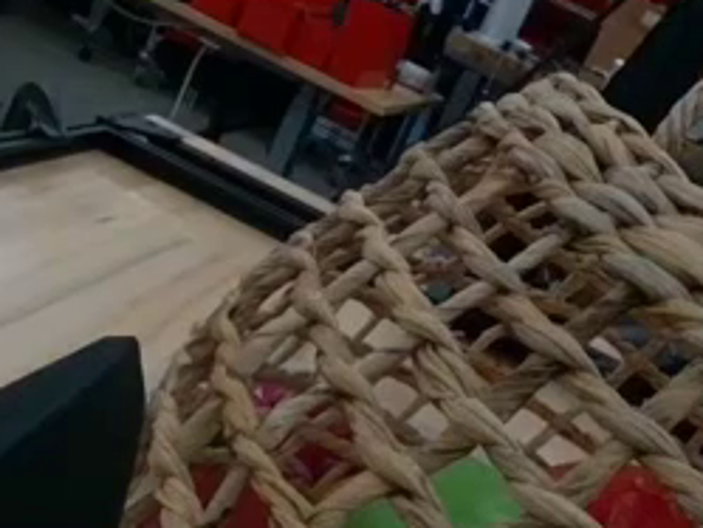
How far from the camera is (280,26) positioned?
226.1 cm

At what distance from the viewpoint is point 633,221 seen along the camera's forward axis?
0.180m

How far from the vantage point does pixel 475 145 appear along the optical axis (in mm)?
213

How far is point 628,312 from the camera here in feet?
0.561

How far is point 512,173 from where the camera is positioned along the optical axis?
0.647 ft

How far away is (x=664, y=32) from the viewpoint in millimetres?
644

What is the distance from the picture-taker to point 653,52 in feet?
2.142
